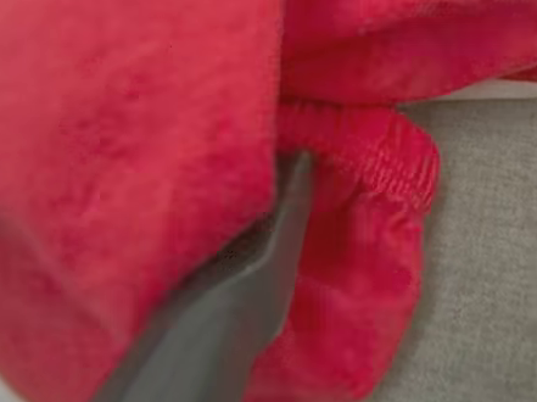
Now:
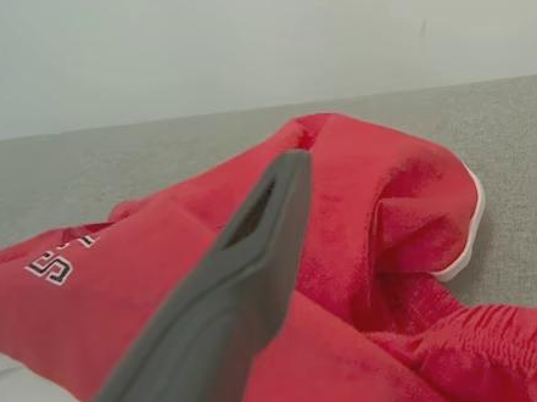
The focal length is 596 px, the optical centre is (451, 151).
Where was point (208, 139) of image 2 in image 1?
out of view
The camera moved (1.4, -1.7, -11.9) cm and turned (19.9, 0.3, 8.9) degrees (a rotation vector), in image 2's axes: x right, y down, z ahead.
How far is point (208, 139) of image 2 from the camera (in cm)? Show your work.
In image 1: out of view, so can't triangulate
Depth ≈ 45.7 cm
